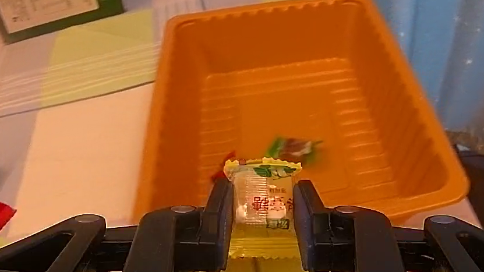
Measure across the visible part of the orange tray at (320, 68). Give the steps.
True size ≈ 22.2 cm
Edge pixels: (152, 103), (432, 108)
Size in pixels = sqrt((432 - 152)^2 + (108 - 103)^2) = 280 px
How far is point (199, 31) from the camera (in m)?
0.456
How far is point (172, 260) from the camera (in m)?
0.073
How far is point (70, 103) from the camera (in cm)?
46.9
